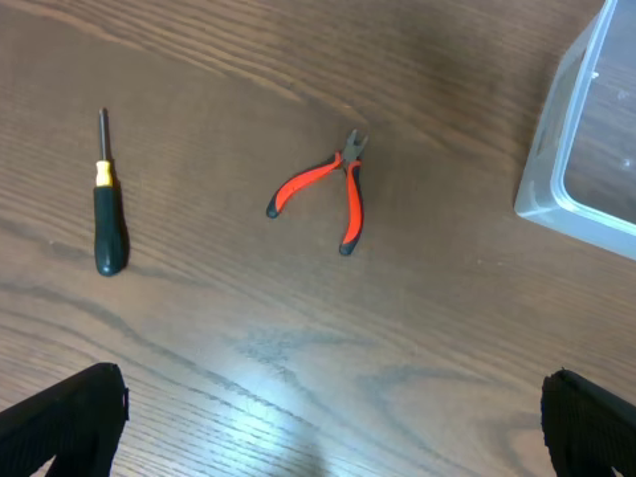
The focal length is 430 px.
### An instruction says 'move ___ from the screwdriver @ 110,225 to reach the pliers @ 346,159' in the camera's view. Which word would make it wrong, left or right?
Left

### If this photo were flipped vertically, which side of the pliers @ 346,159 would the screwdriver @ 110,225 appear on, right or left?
Left

